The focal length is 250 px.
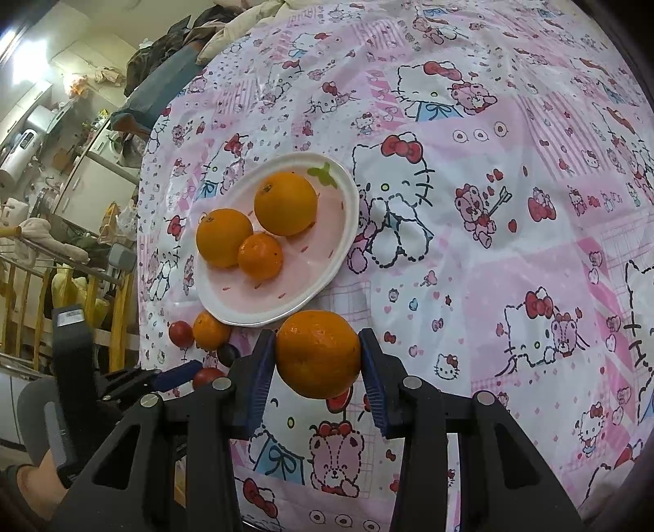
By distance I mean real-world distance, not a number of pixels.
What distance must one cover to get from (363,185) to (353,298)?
105 mm

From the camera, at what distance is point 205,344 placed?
228mm

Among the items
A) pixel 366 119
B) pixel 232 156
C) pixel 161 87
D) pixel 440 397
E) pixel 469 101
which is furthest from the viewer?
pixel 161 87

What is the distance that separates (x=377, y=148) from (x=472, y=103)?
0.402 feet

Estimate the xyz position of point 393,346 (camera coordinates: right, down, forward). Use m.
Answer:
(0.052, 0.050, 0.160)

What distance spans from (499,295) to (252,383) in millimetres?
164

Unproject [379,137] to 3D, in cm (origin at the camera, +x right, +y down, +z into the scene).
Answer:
(6.4, -13.7, 22.5)

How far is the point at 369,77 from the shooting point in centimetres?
27.4

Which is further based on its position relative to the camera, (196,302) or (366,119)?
(196,302)

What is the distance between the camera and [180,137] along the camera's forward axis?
1.401ft

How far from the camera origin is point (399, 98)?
23.5 centimetres

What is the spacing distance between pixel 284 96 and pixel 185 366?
1.301 feet

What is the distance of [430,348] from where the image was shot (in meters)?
0.151

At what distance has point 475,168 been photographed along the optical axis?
16.9cm

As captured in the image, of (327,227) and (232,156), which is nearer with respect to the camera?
(327,227)

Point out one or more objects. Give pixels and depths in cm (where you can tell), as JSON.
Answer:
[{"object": "Hello Kitty cloth", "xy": [491, 229], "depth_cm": 16.1}, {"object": "plate", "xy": [327, 262]}]

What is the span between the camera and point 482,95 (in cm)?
17.2

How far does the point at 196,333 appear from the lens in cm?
23.1
